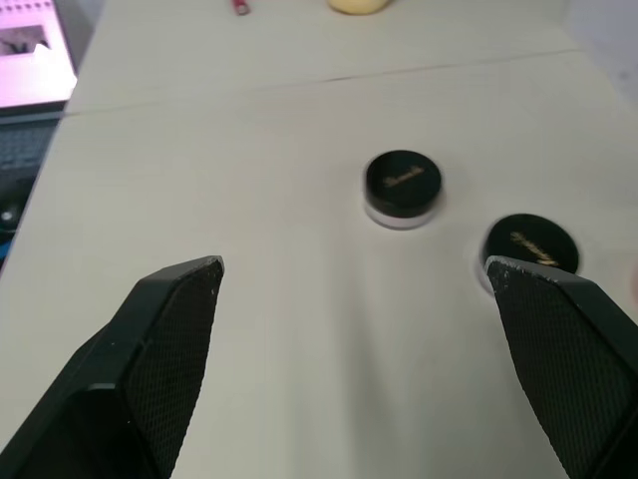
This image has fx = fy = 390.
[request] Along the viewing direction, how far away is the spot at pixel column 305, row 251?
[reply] 25.2 cm
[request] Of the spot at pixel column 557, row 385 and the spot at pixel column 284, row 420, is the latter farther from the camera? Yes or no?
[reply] Yes
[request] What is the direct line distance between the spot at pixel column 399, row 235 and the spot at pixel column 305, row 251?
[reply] 6.1 cm
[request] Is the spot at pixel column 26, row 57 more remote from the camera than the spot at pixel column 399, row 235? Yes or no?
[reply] Yes
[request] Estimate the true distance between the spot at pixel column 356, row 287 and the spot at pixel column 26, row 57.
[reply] 76.7 cm
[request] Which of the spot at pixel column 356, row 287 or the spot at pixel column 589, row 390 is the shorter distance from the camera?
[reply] The spot at pixel column 589, row 390
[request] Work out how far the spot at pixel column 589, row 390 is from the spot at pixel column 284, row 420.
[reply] 15.6 cm
